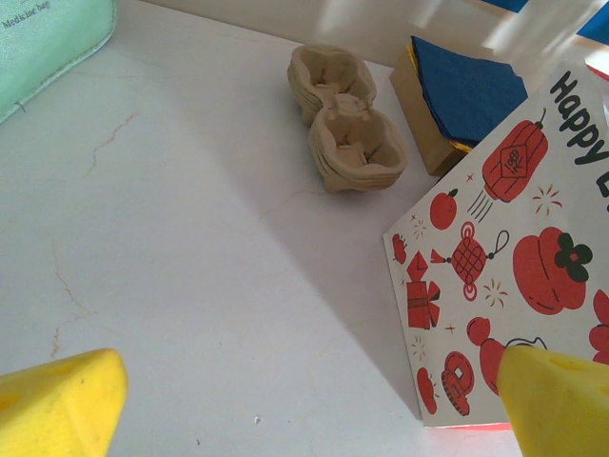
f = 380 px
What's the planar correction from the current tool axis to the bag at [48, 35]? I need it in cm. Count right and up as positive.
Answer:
-26.0, 8.5
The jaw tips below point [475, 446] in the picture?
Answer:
no
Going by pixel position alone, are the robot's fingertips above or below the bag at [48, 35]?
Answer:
below
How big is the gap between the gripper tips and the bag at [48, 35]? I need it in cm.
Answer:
43.9
